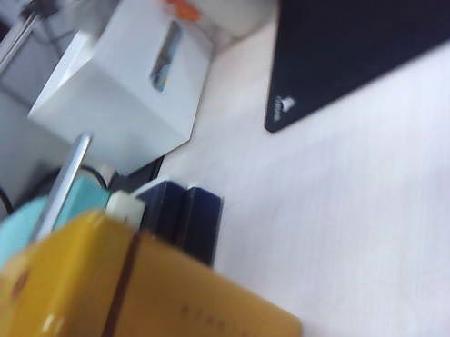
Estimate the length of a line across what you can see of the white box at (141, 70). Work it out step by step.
Actual size ≈ 18.0 cm
Endpoints: (90, 154), (174, 18)
Apparent size = √((174 − 90)² + (154 − 18)²) = 160 px
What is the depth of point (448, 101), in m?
0.248
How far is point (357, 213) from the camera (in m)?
0.248
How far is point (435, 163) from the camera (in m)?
0.231
